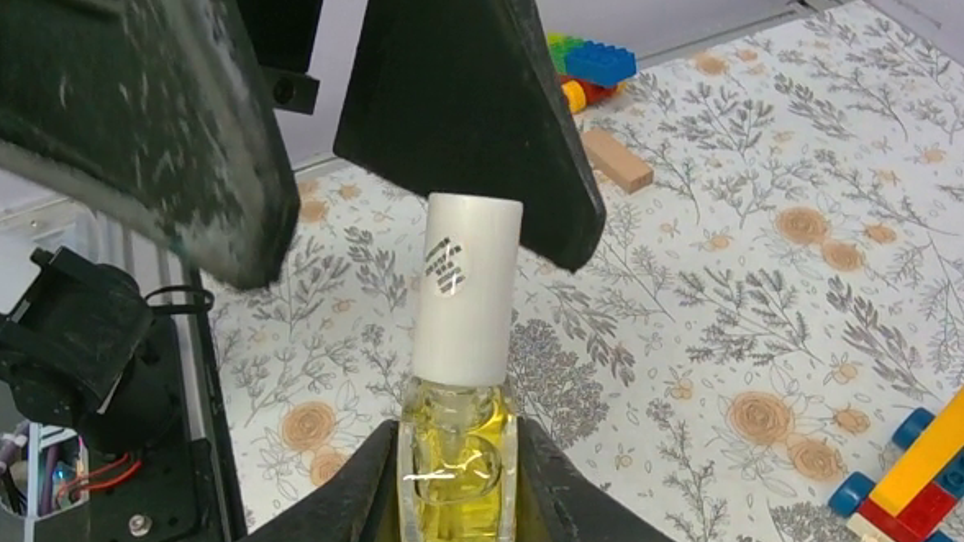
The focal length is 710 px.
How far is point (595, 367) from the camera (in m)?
0.496
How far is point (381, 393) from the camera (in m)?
0.506
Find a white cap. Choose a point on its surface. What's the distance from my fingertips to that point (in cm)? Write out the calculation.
Where the fingertips would meet: pixel (458, 435), depth ~ 14.9 cm
White cap: pixel (472, 221), depth ~ 10.9 cm
Ahead = object depth - fingertip depth = 10.9 - 14.9 = -4.0 cm
Right of the fingertips ~ 0.2 cm
Down from the fingertips ~ -3.8 cm
Straight-line distance = sqrt(ahead**2 + right**2 + down**2) = sqrt((-4.0)**2 + 0.2**2 + (-3.8)**2) = 5.5 cm
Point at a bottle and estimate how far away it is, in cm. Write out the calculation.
Location: (458, 431)
Opposite edges: (404, 397), (510, 400)
Size in the image = sqrt((510 - 404)**2 + (400 - 397)**2) = 106 px
Actual size ~ 1.8 cm
Depth = focal length * actual size / size in the image = 710 * 1.8 / 106 = 12.1 cm
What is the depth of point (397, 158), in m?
0.155
